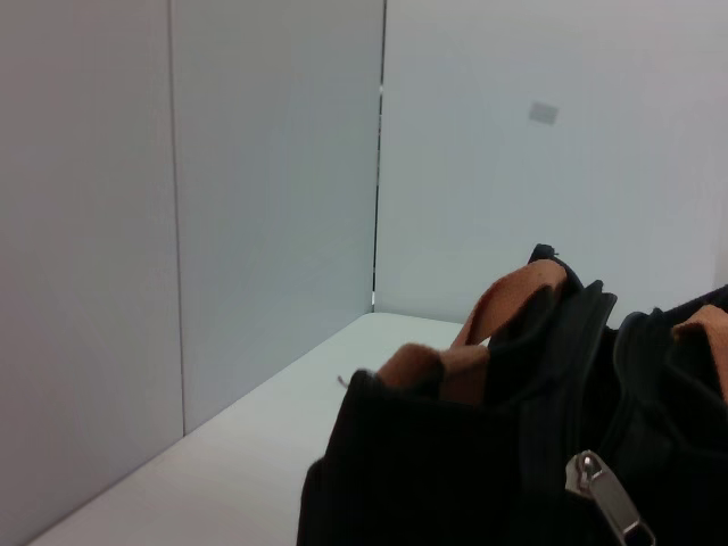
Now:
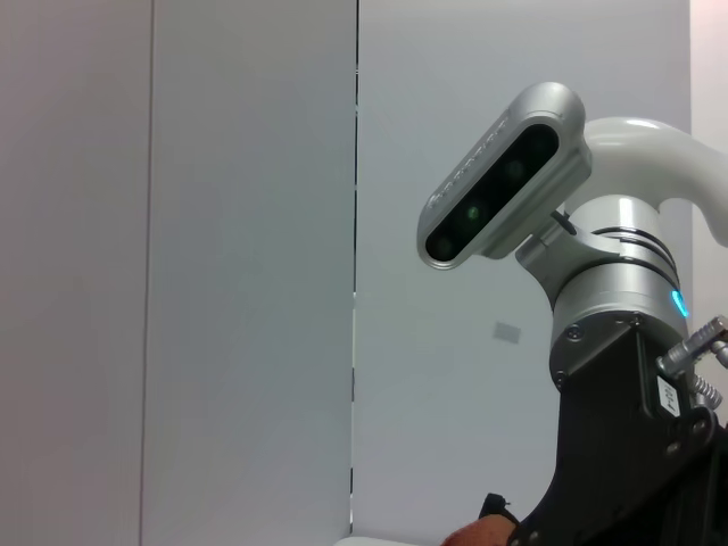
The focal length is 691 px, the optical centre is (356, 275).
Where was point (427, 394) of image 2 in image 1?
[455, 177]
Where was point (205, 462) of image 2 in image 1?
[237, 232]
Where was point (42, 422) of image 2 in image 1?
[76, 179]
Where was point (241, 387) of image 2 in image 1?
[270, 161]
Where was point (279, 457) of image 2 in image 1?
[307, 234]
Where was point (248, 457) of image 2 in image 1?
[278, 232]
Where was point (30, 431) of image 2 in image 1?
[64, 187]
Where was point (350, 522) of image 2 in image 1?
[372, 304]
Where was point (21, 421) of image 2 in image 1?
[54, 176]
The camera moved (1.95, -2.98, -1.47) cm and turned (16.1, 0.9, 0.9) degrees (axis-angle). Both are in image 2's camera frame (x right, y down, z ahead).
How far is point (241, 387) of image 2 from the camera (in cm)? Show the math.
Match in image 1: (270, 161)
Lens distortion: small
Without the rotation = (270, 161) rotated by (-16.1, -0.9, -0.9) degrees = (259, 358)
Shift in y = 358 − 387 = -29 px
Pixels from centre = 358 − 275 = 83 px
Depth = (focal length × move down − pixels from centre × move ahead) / shift = (691 × (-2.98) − 83 × (-1.47)) / (-29) = (-2059.18 − (-122.01)) / (-29) = -1937.17 / (-29) = 66.8 cm
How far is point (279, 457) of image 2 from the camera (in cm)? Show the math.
Match in image 1: (307, 234)
Lens distortion: small
Without the rotation = (307, 234) rotated by (-16.1, -0.9, -0.9) degrees = (296, 432)
Shift in y = 432 − 457 = -25 px
Pixels from centre = 432 − 275 = 157 px
Depth = (focal length × move down − pixels from centre × move ahead) / shift = (691 × (-2.98) − 157 × (-1.47)) / (-25) = (-2059.18 − (-230.79)) / (-25) = -1828.39 / (-25) = 73.1 cm
